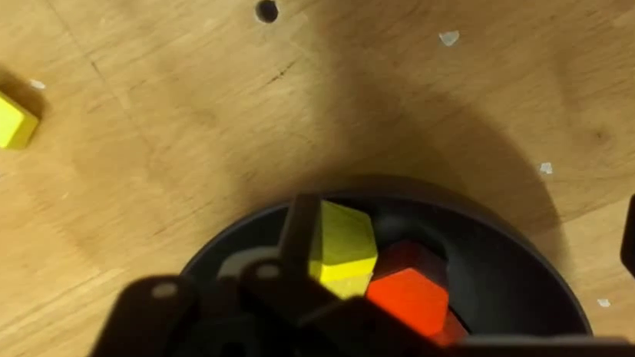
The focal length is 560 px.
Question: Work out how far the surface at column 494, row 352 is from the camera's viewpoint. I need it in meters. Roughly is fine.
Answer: 0.09 m

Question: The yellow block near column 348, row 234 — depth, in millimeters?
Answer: 239 mm

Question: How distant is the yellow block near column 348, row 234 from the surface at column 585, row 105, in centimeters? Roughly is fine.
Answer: 11 cm

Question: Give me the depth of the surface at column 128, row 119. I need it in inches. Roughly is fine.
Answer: 10 in

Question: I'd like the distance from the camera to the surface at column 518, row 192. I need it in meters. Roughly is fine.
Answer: 0.25 m

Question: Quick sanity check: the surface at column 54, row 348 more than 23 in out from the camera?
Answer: no

